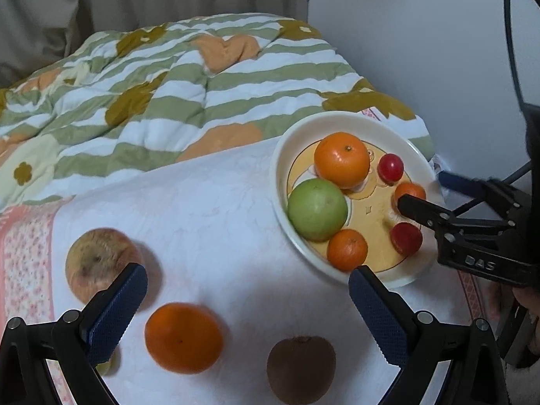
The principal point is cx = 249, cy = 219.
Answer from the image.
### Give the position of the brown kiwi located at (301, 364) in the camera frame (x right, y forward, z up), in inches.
(1.5, 5.4, -4.6)

